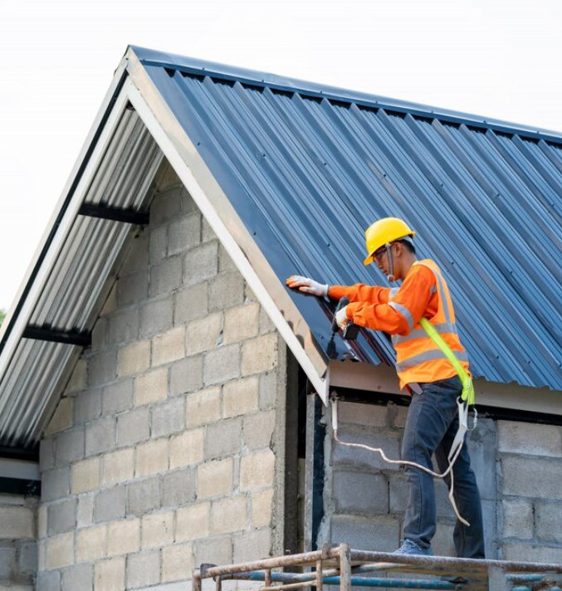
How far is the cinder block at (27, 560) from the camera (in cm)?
1772.0
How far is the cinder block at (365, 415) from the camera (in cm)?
1289.2
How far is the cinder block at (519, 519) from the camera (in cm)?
1340.1
